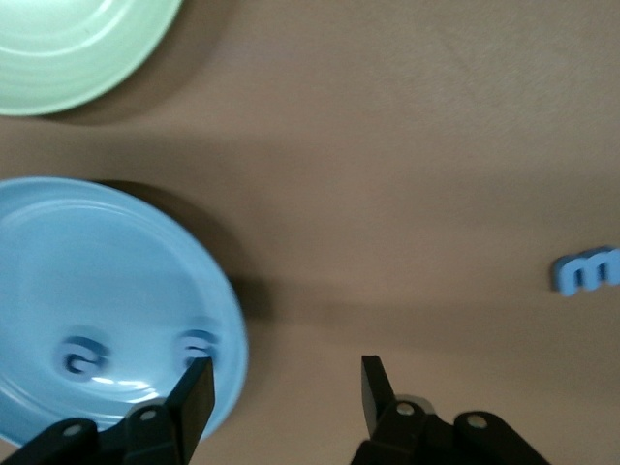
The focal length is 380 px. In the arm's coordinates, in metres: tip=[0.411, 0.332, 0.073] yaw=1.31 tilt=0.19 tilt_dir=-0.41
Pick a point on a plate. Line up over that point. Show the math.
Plate: pixel (114, 297)
Where the gripper would land: (297, 290)
Gap right in the image ≈ -0.115 m
Gap up in the image ≈ -0.003 m
Image right, in the arm's axes = (cos(yaw), sin(yaw)) = (cos(1.31), sin(1.31)) = (0.258, 0.966)
Image up, in the arm's axes = (-sin(yaw), cos(yaw)) = (-0.966, 0.258)
Move = gap right × image right + gap up × image up = -0.115 × (0.258, 0.966) + (-0.003) × (-0.966, 0.258) = (-0.027, -0.112) m
Goal = tip + move = (0.411, 0.332) + (-0.027, -0.112) = (0.384, 0.220) m
Distance to move = √((-0.027)² + (-0.112)²) = 0.115 m
Lined up to begin with (within 0.02 m)? 0.115 ≥ 0.02, so no
